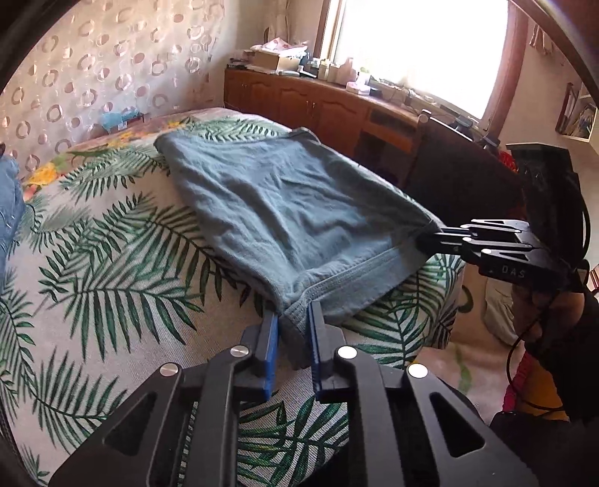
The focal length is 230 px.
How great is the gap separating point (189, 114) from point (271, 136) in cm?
114.9

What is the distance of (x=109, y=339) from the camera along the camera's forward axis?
108 millimetres

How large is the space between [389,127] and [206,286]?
3.953ft

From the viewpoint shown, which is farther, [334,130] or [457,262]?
[334,130]

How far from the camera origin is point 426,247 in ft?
0.593

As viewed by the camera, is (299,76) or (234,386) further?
(299,76)

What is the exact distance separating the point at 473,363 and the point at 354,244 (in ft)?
1.443

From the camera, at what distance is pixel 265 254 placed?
0.474 ft

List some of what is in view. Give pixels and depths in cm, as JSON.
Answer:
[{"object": "dark chair", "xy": [461, 180], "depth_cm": 53.1}, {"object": "palm-leaf bedspread", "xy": [112, 262], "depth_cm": 14.6}, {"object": "cluttered wooden sideboard", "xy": [318, 109], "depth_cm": 120.8}]

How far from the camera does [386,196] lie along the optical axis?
0.729 ft

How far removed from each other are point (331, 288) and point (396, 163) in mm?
1361

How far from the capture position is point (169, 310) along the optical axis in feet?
0.435

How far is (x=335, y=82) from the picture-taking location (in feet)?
4.147

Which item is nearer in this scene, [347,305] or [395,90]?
[347,305]

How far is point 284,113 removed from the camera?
4.578 ft

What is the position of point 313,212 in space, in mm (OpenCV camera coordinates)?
(17, -36, 204)

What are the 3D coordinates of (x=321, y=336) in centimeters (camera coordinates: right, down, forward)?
(1.1, 3.4, 8.8)

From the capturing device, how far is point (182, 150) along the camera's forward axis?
0.215 m
